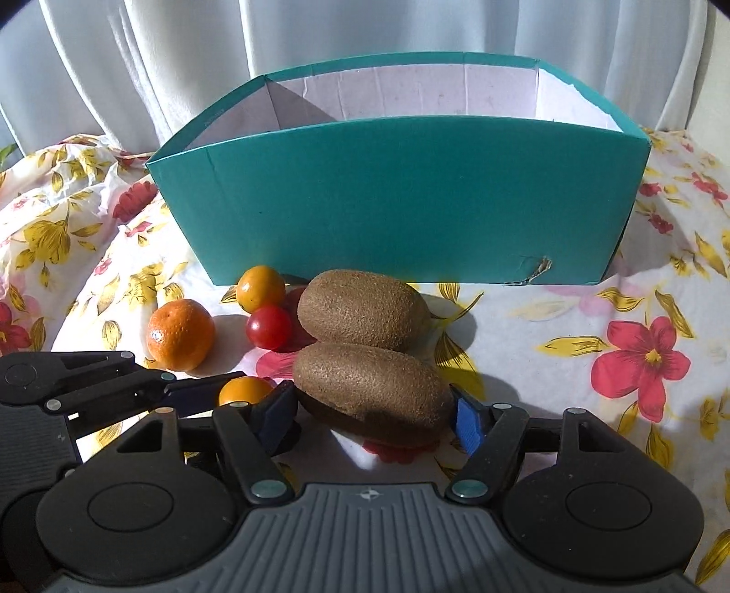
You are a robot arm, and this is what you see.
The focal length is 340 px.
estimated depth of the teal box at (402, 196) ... 6.4 inches
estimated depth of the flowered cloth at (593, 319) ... 6.9 inches
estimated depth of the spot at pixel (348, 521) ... 1.9 inches
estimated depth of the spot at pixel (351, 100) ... 11.9 inches
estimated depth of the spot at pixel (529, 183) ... 5.7 inches
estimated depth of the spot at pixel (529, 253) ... 7.1 inches
